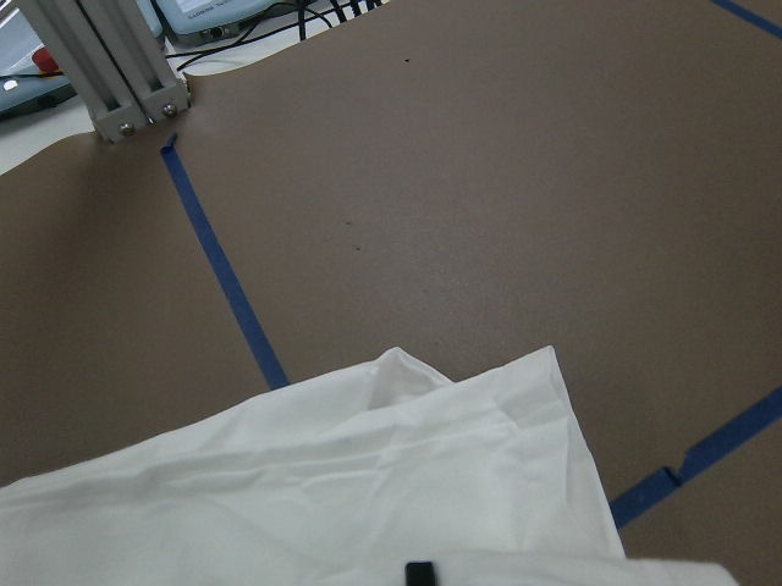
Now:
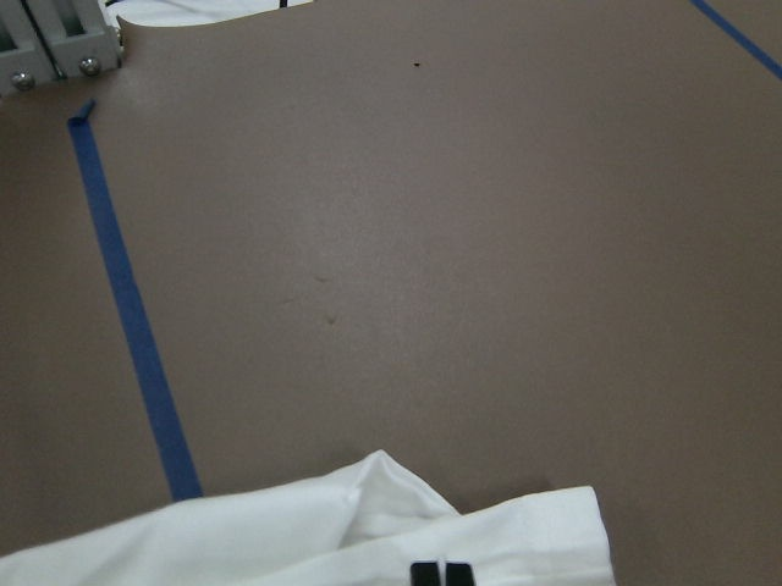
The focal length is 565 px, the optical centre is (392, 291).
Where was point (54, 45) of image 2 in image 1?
[144, 100]
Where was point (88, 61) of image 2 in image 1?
[168, 107]
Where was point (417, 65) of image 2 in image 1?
[407, 60]
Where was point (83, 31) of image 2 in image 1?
[162, 85]
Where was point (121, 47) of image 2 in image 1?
[189, 92]
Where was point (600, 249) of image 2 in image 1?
[562, 167]
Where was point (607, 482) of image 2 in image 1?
[570, 326]
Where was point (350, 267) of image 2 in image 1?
[368, 213]
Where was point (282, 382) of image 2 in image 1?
[326, 294]
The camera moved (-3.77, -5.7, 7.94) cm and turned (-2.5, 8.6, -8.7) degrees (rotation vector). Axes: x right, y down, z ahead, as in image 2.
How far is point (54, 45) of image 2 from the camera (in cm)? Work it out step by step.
Same point in image 1: (144, 100)
Lens distortion: small
Corrected for the turn = (144, 100) rotated by (2.5, -8.6, 8.7) degrees = (68, 10)
Shift in y = 10 − 45 = -35 px
Pixels from centre = 10 − 291 = -281 px
Depth = (focal length × move down − pixels from centre × move ahead) ÷ shift = (565 × (-5.7) − (-281) × 7.94) ÷ (-35) = (-3220.5 − (-2231.14)) ÷ (-35) = -989.36 ÷ (-35) = 28.3 cm
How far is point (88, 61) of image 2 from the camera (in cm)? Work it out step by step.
Same point in image 1: (168, 107)
Lens distortion: small
Corrected for the turn = (168, 107) rotated by (2.5, -8.6, 8.7) degrees = (94, 23)
Shift in y = 23 − 61 = -38 px
Pixels from centre = 23 − 291 = -268 px
Depth = (focal length × move down − pixels from centre × move ahead) ÷ shift = (565 × (-5.7) − (-268) × 7.94) ÷ (-38) = (-3220.5 − (-2127.92)) ÷ (-38) = -1092.58 ÷ (-38) = 28.8 cm
